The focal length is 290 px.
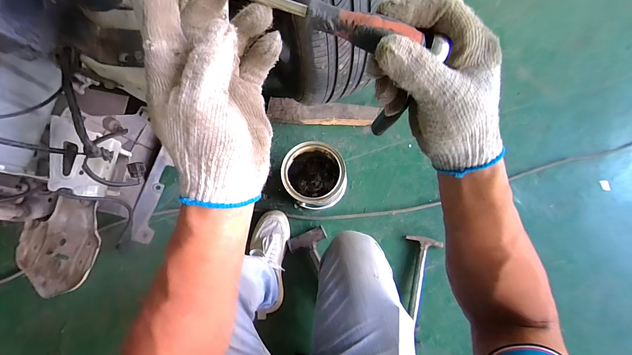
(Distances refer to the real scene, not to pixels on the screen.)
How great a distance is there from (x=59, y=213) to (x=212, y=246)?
59.9 centimetres

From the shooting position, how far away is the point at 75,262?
59.1 centimetres

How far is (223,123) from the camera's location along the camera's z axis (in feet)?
0.611

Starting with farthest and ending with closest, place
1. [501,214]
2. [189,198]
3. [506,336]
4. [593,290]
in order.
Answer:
1. [593,290]
2. [506,336]
3. [501,214]
4. [189,198]

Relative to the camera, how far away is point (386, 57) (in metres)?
0.199

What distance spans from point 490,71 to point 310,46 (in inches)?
14.39

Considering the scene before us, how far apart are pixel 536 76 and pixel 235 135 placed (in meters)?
1.094

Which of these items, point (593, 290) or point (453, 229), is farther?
point (593, 290)

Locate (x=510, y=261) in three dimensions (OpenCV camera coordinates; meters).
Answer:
(0.185, 0.080, 0.278)

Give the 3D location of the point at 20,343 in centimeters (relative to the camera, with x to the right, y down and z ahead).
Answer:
(-86.0, 48.4, 84.7)

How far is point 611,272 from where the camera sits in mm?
793

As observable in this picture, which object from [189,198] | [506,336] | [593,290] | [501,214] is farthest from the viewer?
[593,290]

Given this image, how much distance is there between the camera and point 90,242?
59.4 cm

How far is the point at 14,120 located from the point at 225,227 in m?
0.406

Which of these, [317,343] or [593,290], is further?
[593,290]

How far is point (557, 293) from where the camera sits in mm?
869

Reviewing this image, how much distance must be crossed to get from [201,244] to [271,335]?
0.648 meters

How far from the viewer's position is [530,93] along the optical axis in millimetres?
946

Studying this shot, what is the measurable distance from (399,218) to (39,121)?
794 millimetres

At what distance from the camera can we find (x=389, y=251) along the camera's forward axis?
0.830 metres

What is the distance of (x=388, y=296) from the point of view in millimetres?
569

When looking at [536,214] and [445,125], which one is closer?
[445,125]

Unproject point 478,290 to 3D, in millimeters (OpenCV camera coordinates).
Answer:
(171, 119, 305)
